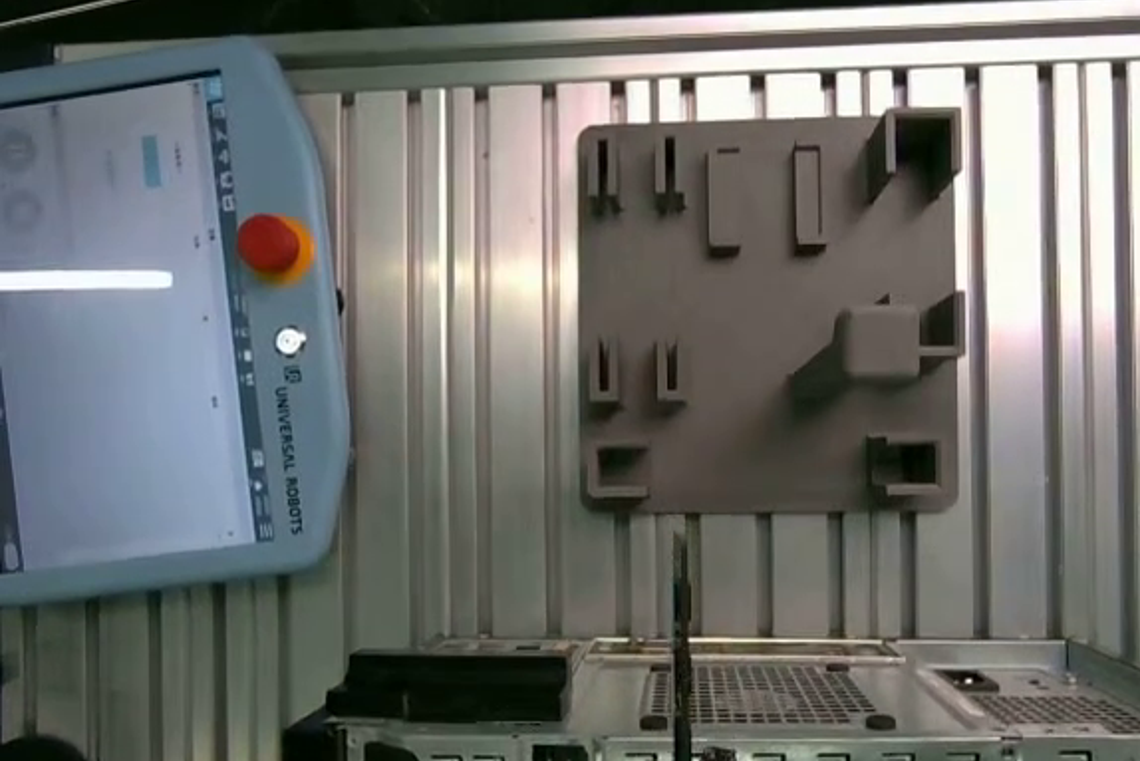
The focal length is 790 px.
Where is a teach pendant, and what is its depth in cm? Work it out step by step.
Location: (140, 310)
Opposite edges: (174, 46), (174, 583)
Size in the image = 583 - 46 = 537 px
Real size: about 29.4 cm
Distance from the camera = focal length * real size / size in the image = 790 * 29.4 / 537 = 43.3 cm
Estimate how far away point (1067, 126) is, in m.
0.431
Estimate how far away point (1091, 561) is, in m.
0.427
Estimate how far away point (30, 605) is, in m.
0.466
